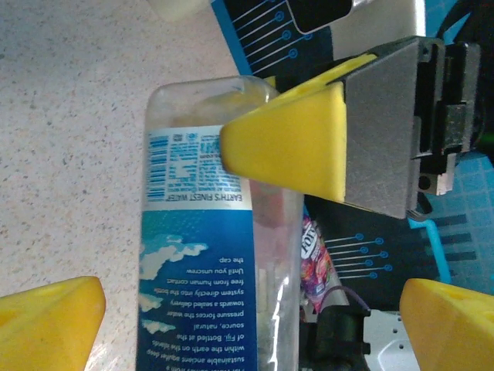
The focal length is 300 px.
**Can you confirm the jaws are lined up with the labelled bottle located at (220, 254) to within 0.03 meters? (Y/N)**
Y

